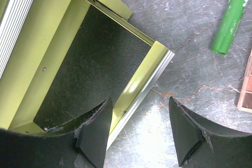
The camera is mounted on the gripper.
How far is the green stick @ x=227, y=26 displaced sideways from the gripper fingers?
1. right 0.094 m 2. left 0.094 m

1

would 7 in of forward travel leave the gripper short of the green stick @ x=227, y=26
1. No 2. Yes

1

